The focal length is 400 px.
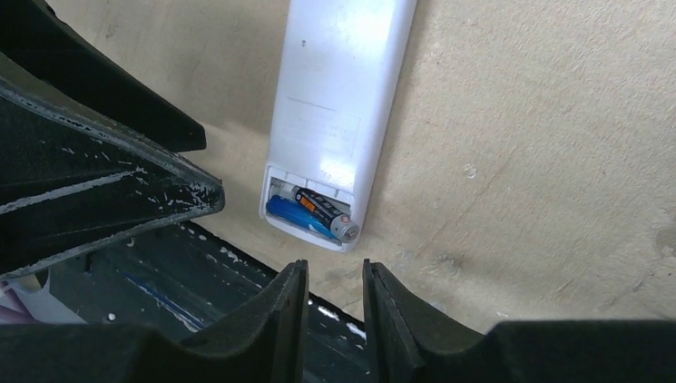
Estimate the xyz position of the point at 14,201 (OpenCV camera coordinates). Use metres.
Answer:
(-0.097, 0.003, 0.117)

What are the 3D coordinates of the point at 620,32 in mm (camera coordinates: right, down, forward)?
(100, -57, 139)

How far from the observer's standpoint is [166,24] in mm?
227

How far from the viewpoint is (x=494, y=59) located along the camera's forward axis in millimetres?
158

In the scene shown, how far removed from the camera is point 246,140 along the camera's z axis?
21.9 cm

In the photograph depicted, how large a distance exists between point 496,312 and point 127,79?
19.7cm

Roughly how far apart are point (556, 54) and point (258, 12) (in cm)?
13.9

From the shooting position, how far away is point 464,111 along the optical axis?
0.167m

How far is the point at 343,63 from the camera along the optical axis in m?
0.166

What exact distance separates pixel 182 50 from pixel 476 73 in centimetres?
16.2

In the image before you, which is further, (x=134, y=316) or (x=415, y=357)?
(x=134, y=316)

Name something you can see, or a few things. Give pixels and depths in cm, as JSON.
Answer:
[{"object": "blue battery", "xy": [292, 212], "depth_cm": 19.9}, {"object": "black battery", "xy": [321, 212], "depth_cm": 18.3}]

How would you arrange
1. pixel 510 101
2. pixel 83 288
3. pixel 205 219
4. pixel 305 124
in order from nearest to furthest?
1. pixel 510 101
2. pixel 305 124
3. pixel 205 219
4. pixel 83 288

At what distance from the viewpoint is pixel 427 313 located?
0.303ft

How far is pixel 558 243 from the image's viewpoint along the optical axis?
0.528 feet

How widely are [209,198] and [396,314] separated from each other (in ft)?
0.298

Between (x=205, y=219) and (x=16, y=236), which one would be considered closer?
(x=16, y=236)

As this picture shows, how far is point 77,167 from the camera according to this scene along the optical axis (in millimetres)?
125
